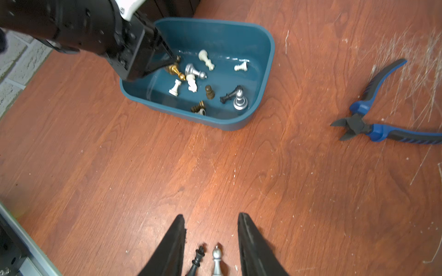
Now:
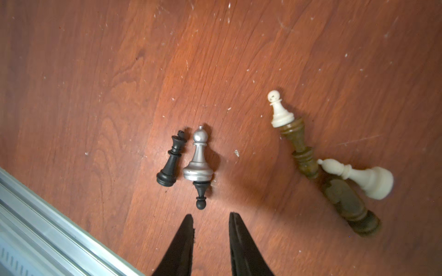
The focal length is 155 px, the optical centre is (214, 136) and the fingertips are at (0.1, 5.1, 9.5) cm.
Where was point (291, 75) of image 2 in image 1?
[267, 221]
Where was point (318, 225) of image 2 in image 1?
out of view
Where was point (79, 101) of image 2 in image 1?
[132, 210]
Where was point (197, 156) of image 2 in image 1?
[216, 270]
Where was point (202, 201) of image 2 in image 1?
out of view
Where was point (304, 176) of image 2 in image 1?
out of view
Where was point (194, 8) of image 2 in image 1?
[215, 172]
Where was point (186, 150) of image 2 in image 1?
[203, 260]
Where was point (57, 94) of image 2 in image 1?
[116, 202]
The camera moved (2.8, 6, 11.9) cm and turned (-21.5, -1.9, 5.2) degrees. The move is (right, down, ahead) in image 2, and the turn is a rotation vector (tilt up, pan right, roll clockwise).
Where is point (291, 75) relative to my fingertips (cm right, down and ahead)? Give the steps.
Match in image 1: (267, 221)
Lens distortion: small, but non-square pixels can throw off triangulation
Depth by eye ≈ 11.6 cm
Right of the camera ≈ 5.8 cm
Down from the camera ≈ -4.3 cm
From the fingertips = (right, down, depth) - fingertips = (5.8, -4.3, 11.6) - (0.1, 5.1, 9.5) = (5.7, -9.4, 2.1) cm
Would closing now pinch that exact spot? no
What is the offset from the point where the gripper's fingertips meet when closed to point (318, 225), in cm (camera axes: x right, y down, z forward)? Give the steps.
Match in image 1: out of view, so can't triangulate
Depth by eye ≈ 12.0 cm
Right of the camera ≈ 8.1 cm
Down from the camera ≈ 6.4 cm
From the fingertips = (right, down, depth) - fingertips = (8.1, 6.4, 12.0) - (0.1, 5.1, 9.5) = (8.0, 1.3, 2.5) cm
Would closing now pinch that exact spot? no
